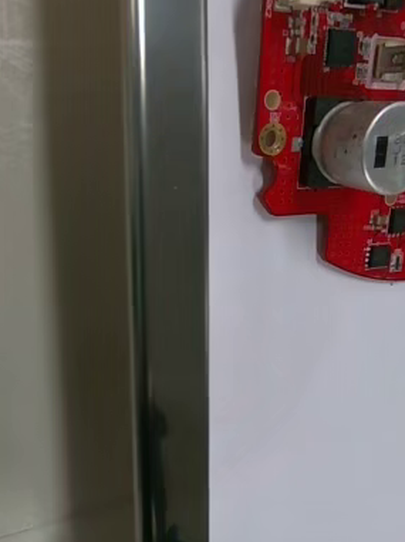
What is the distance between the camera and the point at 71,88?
0.105m

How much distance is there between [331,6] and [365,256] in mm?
56

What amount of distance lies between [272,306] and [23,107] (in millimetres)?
68

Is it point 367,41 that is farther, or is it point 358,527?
point 358,527

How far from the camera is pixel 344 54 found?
124 millimetres

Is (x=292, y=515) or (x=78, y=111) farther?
(x=292, y=515)

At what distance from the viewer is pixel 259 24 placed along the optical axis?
0.120 metres

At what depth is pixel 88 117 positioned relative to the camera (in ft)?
0.350

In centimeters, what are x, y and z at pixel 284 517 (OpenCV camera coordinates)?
(2.1, 6.4, 14.2)

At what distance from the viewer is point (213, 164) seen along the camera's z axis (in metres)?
0.120

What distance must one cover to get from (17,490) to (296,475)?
0.230ft

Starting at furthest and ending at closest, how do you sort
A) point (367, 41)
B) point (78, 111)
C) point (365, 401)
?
point (365, 401)
point (367, 41)
point (78, 111)

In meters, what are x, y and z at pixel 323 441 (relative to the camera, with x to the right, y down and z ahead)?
(0.031, 0.044, 0.144)

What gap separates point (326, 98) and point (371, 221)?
3.1 cm

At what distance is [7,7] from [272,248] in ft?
0.230

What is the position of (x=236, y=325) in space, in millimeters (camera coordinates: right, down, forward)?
(8, 12, 127)

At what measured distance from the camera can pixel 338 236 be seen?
0.134 m

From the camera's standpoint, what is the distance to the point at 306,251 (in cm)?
13.3

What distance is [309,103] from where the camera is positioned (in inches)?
4.85

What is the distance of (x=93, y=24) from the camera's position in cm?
10.5

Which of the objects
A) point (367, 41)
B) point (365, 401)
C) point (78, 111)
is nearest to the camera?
point (78, 111)

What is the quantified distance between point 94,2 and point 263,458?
0.106 m
